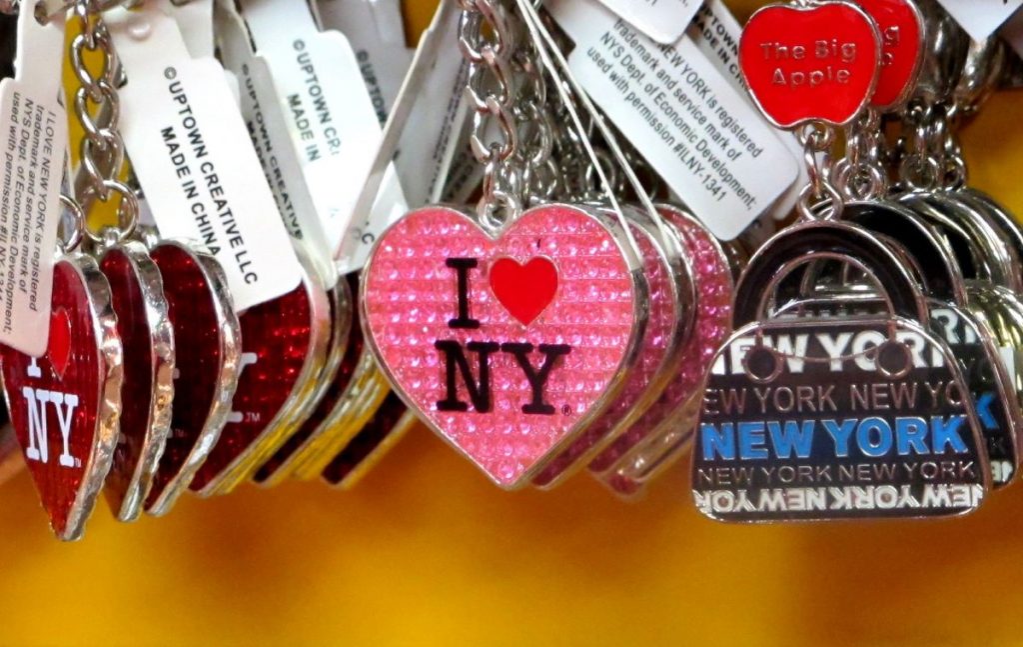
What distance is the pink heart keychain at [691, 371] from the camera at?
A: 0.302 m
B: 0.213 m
A
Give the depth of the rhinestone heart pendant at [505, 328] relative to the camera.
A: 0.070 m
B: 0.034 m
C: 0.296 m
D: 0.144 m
C
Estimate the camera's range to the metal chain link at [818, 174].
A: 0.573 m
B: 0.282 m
B
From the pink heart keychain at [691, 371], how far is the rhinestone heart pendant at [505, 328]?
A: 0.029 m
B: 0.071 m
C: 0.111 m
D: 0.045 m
A
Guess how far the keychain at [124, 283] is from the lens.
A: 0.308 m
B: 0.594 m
A
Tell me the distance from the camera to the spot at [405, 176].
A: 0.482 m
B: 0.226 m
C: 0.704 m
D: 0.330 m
D
